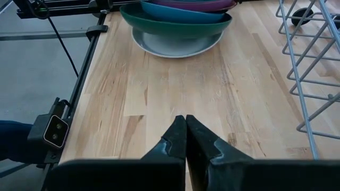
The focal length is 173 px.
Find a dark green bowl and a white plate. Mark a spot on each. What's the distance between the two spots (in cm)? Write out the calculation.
Dark green bowl: pixel (175, 26), depth ~ 32.7 cm
White plate: pixel (175, 49), depth ~ 40.5 cm
Gap in the image plane ~ 2.3 cm
Depth gap = 40.5 - 32.7 = 7.8 cm
Distance = sqrt(gap in the image plane**2 + depth gap**2) = sqrt(2.3**2 + 7.8**2) = 8.1 cm
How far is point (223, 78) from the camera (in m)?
0.360
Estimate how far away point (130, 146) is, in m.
0.287
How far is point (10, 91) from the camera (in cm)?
134.1
